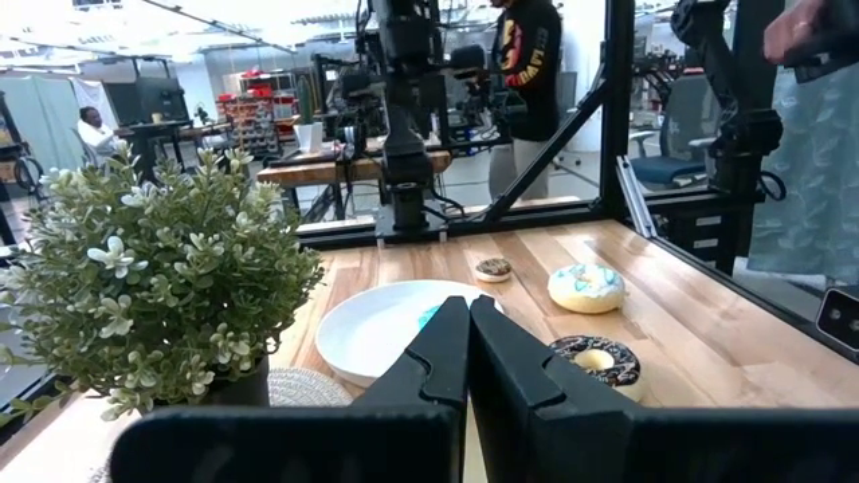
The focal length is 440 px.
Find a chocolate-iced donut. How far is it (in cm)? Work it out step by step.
Location: (604, 357)
Endpoints: (566, 337), (642, 380)
Apparent size = √((642 − 566)² + (380 − 337)²) = 87 px
Physical size ≈ 7.3 cm
Distance = focal length × physical size ÷ apparent size = 440 × 7.3 ÷ 87 = 36.9 cm
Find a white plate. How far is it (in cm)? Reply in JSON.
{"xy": [371, 326], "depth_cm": 48.7}
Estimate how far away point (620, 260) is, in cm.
60.8
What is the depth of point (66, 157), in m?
3.616
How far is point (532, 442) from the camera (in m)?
0.060
